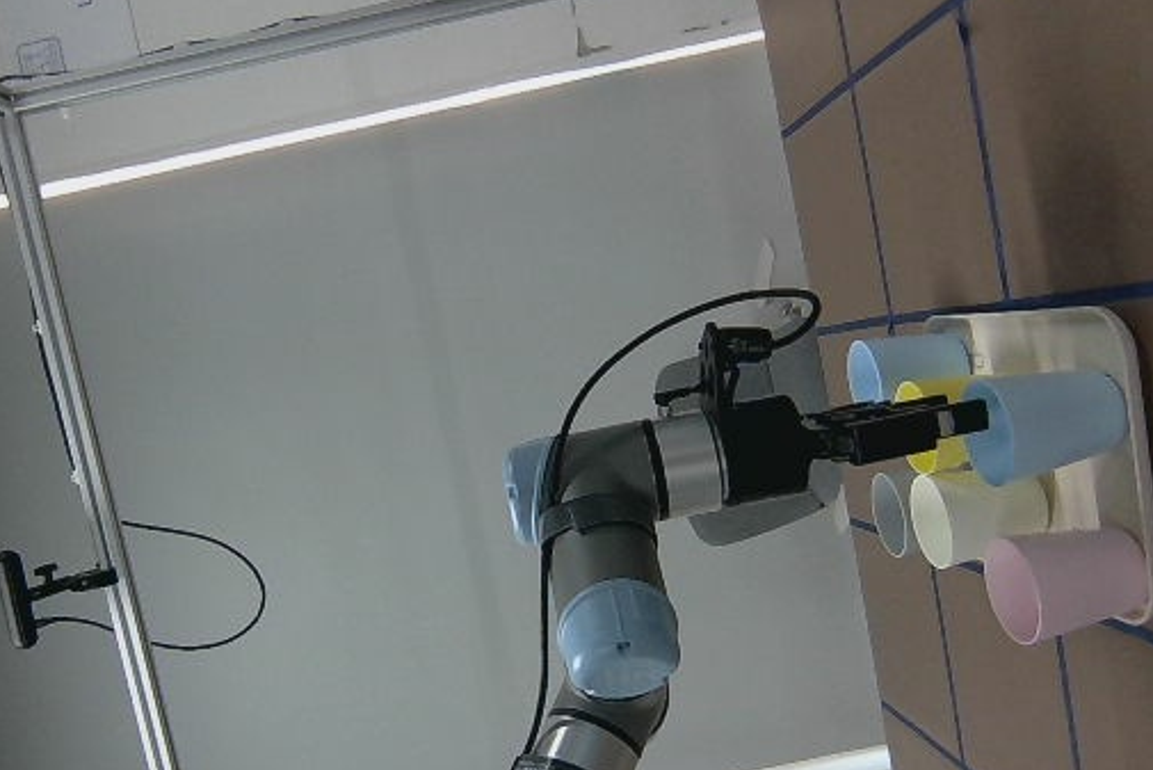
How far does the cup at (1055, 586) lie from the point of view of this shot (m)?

Approximately 0.707m.

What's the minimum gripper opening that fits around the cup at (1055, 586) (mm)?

64mm, roughly.

